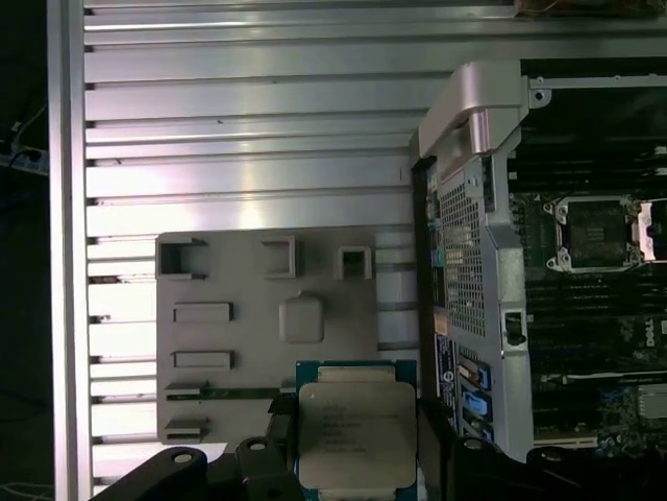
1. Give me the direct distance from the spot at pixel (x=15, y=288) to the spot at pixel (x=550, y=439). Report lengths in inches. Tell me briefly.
Close to 55.5 in.
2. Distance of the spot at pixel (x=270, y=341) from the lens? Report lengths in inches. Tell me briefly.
16.1 in.
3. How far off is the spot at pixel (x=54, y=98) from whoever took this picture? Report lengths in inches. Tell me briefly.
About 16.4 in from the camera.
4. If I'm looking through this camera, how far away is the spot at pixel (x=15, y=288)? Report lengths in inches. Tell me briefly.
47.4 in from the camera.
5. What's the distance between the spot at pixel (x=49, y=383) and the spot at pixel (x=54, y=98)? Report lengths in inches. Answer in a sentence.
I get 43.3 in.
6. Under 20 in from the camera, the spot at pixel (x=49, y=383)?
nope
